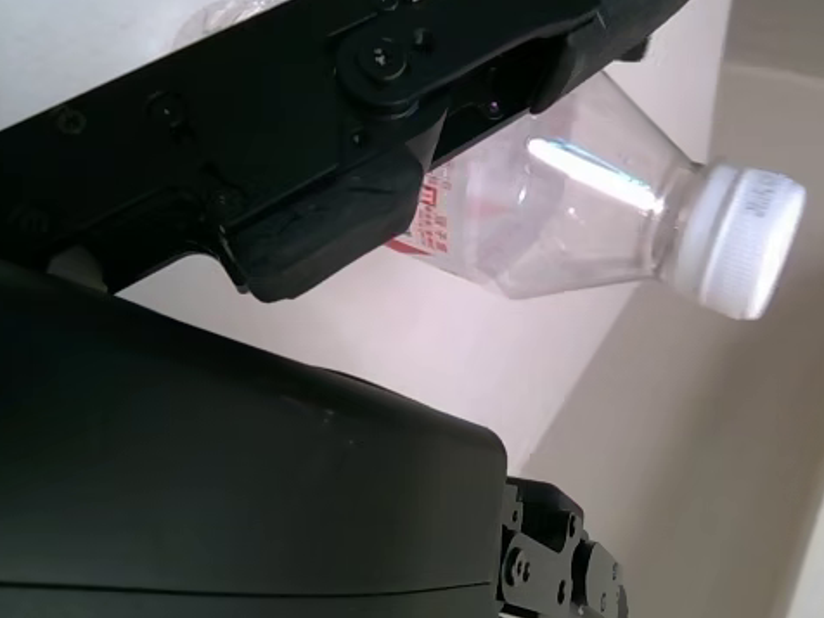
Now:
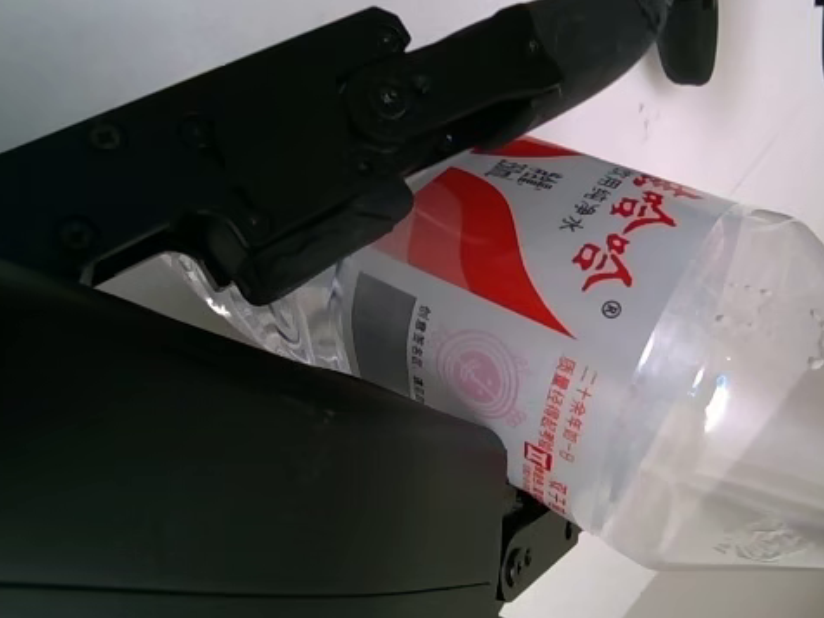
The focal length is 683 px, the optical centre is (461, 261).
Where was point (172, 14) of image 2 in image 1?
out of view
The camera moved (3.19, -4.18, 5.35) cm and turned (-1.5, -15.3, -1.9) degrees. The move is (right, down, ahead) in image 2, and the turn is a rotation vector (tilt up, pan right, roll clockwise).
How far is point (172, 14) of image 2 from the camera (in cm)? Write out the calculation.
In image 1: out of view, so can't triangulate
Estimated depth ≈ 14.2 cm
